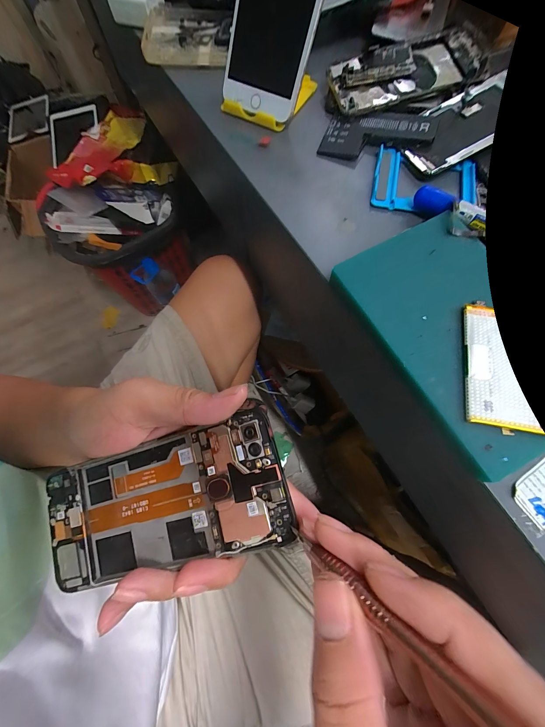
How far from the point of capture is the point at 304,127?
10.74 inches

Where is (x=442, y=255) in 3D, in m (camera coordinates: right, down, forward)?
(0.123, -0.078, 0.205)

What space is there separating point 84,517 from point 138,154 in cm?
85.3

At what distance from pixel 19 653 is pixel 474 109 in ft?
1.769

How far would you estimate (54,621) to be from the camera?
0.212 metres

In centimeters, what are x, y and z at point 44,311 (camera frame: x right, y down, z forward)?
(-85.4, -19.4, 106.2)

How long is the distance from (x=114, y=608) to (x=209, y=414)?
11.4 cm

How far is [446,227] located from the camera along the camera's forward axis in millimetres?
212

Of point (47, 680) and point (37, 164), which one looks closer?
point (47, 680)

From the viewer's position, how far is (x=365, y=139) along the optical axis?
256mm

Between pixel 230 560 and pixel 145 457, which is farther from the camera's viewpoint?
pixel 145 457

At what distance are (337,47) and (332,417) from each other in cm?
60.5

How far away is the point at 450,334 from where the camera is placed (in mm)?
185

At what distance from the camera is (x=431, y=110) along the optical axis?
0.849ft

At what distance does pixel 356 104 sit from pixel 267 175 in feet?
0.352

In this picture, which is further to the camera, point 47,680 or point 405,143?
point 405,143

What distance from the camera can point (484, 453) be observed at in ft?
0.529

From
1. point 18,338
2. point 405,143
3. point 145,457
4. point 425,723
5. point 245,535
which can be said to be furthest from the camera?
point 18,338

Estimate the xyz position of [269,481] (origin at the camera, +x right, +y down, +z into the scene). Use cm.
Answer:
(-0.2, 6.2, 14.8)

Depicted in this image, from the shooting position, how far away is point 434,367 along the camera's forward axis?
17.8 centimetres

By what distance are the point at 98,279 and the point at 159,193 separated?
474 millimetres

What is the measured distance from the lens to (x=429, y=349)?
18.2 cm

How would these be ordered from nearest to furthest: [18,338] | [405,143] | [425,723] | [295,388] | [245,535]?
[425,723], [245,535], [405,143], [295,388], [18,338]
